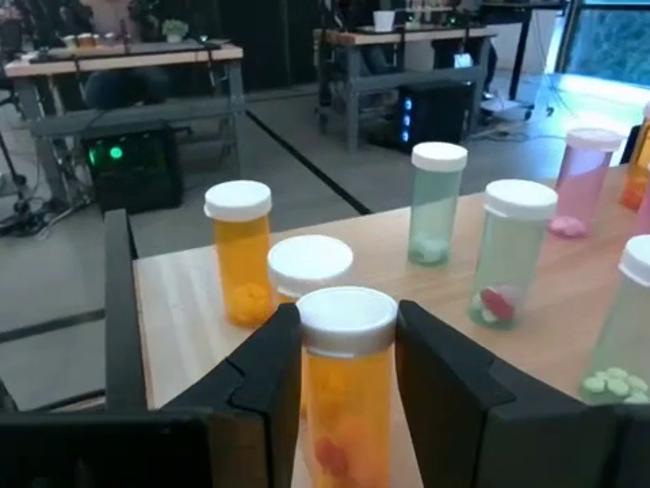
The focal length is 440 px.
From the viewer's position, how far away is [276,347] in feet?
0.259

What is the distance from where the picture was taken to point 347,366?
0.106m

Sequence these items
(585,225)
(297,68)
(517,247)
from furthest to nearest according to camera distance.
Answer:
1. (297,68)
2. (585,225)
3. (517,247)

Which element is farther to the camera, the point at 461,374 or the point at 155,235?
the point at 155,235

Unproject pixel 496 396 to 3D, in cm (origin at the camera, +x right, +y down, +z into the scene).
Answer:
(2.4, 2.2, 6.3)

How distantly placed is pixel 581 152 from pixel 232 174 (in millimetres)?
2847

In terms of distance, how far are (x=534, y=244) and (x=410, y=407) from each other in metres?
0.119

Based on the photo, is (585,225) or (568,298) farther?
(585,225)

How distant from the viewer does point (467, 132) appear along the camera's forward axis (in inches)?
135.36

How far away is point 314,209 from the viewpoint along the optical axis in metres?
2.517

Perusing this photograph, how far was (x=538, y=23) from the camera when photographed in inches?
155.99

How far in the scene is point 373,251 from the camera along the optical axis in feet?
0.844

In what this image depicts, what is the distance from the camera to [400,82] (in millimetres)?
3191

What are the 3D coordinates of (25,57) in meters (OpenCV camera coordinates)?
(-1.694, -1.052, 2.380)

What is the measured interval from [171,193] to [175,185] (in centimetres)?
5.3

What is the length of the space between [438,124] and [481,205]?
314.9 centimetres

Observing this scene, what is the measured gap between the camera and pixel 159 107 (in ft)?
8.183

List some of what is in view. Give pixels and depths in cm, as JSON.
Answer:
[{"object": "small orange bottle", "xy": [343, 393], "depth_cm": 11.0}]
